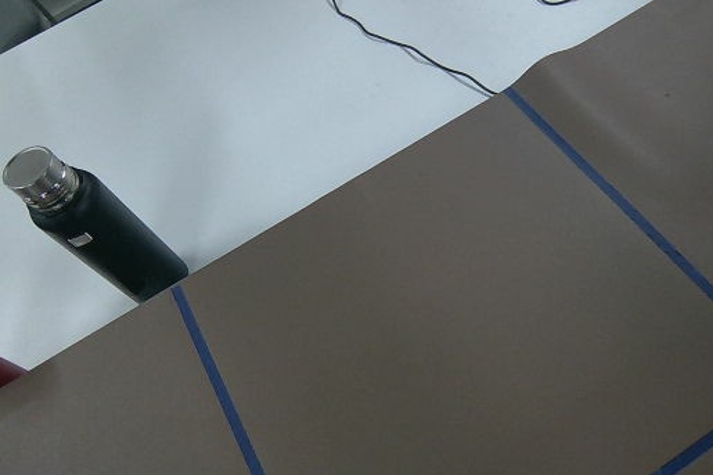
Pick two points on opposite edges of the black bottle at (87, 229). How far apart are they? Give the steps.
True size ≈ 6.6 cm
Opposite edges: (68, 249), (117, 198)
Apparent size = √((117 - 68)² + (249 - 198)²) = 71 px
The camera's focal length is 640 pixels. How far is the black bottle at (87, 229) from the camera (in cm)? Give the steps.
Distance = focal length · true size / apparent size = 640 · 6.6 / 71 = 59.5 cm
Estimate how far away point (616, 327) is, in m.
0.547
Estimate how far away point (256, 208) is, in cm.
80.3
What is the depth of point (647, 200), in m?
0.600
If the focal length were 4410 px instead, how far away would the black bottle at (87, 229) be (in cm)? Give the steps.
Distance = focal length · true size / apparent size = 4410 · 6.6 / 71 = 409.9 cm
